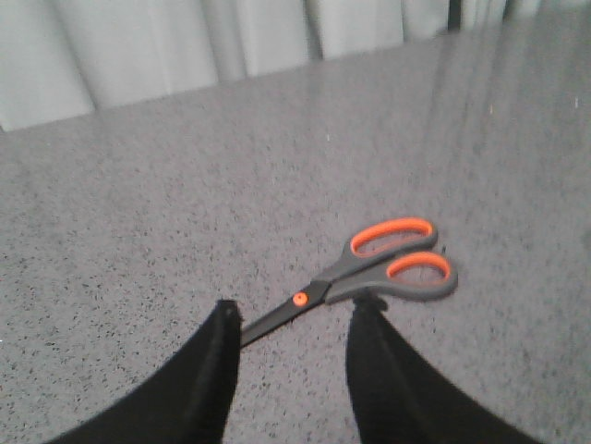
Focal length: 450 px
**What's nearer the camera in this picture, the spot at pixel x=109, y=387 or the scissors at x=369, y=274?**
the spot at pixel x=109, y=387

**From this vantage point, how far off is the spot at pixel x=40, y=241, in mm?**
385 millimetres from the camera.

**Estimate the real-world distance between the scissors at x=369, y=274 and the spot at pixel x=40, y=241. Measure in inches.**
Roughly 10.8 inches in a straight line.

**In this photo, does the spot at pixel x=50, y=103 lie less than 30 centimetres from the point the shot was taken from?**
no

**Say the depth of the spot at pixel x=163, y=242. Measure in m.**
Close to 0.373 metres.

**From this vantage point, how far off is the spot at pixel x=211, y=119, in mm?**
It's roughly 522 millimetres from the lens.

